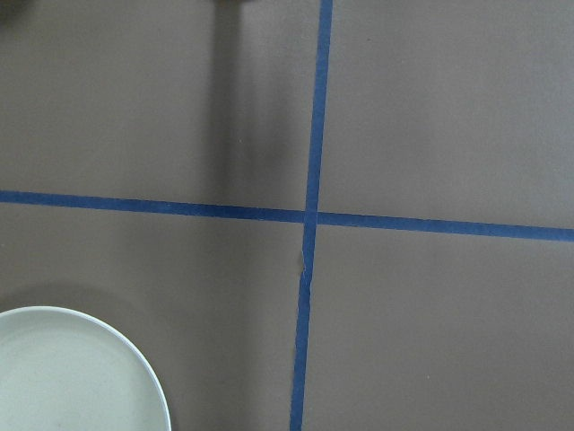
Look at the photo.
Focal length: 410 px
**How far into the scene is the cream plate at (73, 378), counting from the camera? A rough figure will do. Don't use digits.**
fourteen inches

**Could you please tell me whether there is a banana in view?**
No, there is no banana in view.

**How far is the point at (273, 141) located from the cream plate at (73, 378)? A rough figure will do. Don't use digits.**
ten inches

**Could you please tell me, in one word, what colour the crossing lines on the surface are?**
Blue.

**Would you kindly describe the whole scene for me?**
The view looks down on a plain grey-brown surface marked with two blue lines that cross near the middle. A pale, round, plate-like object is partly visible in the lower left corner. Dark shapes show at the upper left edge, and a soft shadow falls down from the top.

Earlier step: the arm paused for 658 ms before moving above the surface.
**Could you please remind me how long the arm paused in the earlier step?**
It paused for 658 ms.

